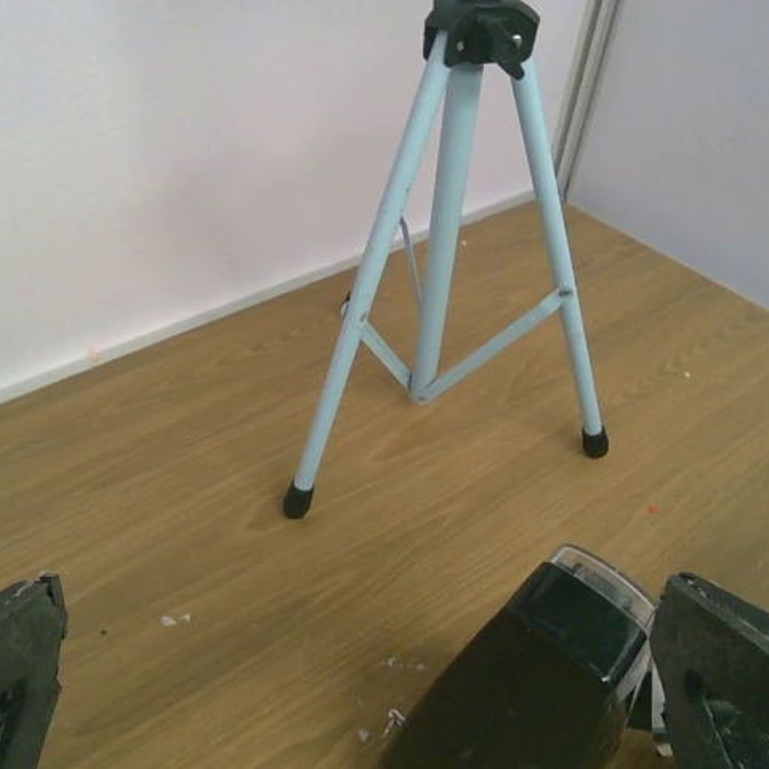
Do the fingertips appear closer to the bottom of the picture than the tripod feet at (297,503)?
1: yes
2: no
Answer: 1
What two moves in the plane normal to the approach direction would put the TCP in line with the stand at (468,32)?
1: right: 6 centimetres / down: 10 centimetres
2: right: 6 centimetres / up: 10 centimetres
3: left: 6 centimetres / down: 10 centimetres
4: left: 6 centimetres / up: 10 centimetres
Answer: 2
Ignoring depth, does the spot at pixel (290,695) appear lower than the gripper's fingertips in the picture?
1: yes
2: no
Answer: 1
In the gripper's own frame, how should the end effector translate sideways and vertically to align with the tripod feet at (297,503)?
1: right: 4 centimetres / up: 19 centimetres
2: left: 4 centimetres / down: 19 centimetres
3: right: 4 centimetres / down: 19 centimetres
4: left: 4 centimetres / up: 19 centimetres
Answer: 2
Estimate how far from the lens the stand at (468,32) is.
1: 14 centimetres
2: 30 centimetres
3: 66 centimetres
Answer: 2
